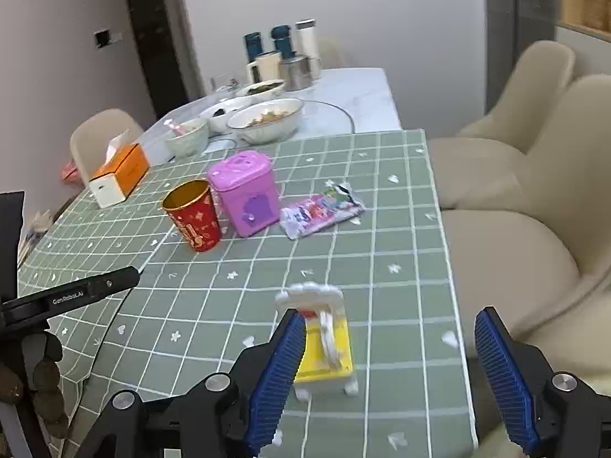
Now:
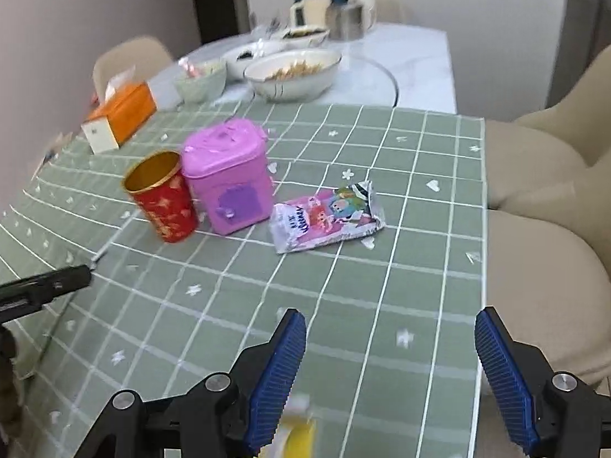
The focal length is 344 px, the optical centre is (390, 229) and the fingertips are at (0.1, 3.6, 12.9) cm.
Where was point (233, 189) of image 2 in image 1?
[253, 197]
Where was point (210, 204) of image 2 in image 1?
[236, 212]
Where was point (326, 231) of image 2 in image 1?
[324, 219]
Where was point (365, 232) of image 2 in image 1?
[352, 214]
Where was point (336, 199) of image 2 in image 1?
[326, 198]
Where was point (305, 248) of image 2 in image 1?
[311, 232]
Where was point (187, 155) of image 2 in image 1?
[215, 177]
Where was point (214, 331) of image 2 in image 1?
[256, 297]
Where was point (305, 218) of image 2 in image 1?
[306, 213]
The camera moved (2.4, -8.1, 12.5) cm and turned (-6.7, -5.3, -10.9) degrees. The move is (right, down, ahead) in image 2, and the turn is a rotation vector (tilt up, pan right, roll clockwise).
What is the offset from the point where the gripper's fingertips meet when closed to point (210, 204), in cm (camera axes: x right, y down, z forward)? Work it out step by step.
Match in image 1: (236, 212)
Lens distortion: too large to triangulate
Estimated depth ≈ 29.2 cm
Right of the camera ≈ -17.0 cm
Down from the camera ≈ -2.4 cm
Offset = (right, down, depth) - fingertips = (-17.0, -2.4, 29.2) - (0.1, 3.6, 12.9) = (-17.1, -6.0, 16.3) cm
Would closing now pinch that exact spot? no
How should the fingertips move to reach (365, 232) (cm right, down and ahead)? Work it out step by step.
Match in image 1: (352, 214)
Lens distortion: small
Corrected for the turn = (352, 214) rotated by (6.7, 5.3, 10.9) degrees = (391, 170)
Parallax in y = 170 - 232 = -62 px
Pixels from centre = 170 - 229 = -59 px
Depth = (focal length * move down - pixels from centre * move ahead) / parallax = (344 * (-8.1) - (-59) * 12.5) / (-62) = (-2786.4 - (-737.5)) / (-62) = -2048.9 / (-62) = 33.0 cm
Right of the camera = (x - centre x) * depth / focal length = (365 - 390) * 33.0 / 344 = -2.4 cm
Down from the camera = (y - centre y) * depth / focal length = (232 - 229) * 33.0 / 344 = 0.3 cm
Offset = (right, down, depth) - fingertips = (-2.4, 0.3, 33.0) - (0.1, 3.6, 12.9) = (-2.5, -3.3, 20.1) cm
Would closing now pinch that exact spot? no
